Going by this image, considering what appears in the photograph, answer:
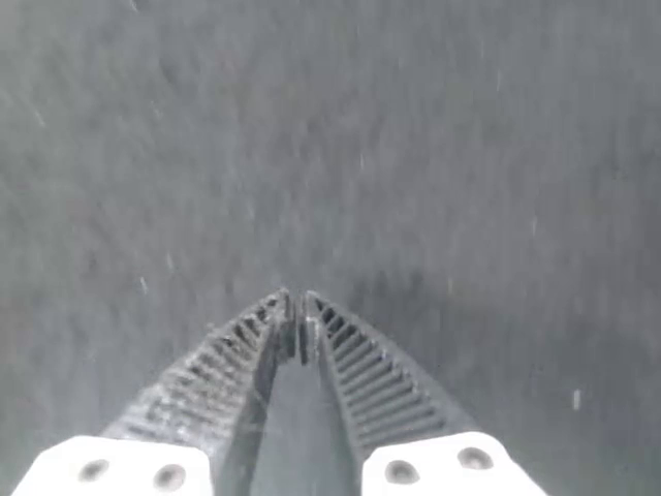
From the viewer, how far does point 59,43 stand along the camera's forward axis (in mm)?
166

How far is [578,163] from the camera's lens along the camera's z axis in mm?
144

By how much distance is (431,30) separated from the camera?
0.510ft

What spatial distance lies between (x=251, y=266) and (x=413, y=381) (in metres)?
0.069

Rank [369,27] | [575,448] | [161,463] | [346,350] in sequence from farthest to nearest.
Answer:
[369,27] > [575,448] > [346,350] > [161,463]

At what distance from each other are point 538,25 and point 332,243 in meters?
0.098

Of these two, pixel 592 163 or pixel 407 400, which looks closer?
pixel 407 400

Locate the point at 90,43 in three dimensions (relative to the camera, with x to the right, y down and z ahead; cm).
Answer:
(-8.2, -6.9, 16.5)

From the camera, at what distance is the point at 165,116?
15.8cm

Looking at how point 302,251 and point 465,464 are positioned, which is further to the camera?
point 302,251

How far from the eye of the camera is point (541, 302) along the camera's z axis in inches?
5.39

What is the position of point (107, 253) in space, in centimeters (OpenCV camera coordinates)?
(-7.0, 0.4, 15.1)

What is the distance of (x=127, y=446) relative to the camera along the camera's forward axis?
0.076m

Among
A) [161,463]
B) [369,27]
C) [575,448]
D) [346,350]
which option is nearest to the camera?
[161,463]

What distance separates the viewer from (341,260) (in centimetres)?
14.4

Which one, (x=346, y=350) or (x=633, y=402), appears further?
(x=633, y=402)

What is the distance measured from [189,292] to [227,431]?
0.071m

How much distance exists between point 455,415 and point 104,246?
11.9 centimetres

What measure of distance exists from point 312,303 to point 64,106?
114mm

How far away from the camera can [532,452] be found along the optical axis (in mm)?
130

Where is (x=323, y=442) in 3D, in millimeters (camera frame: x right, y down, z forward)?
(0, 56, 129)

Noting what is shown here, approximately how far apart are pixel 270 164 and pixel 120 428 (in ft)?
0.301

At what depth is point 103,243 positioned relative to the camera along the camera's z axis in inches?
5.98
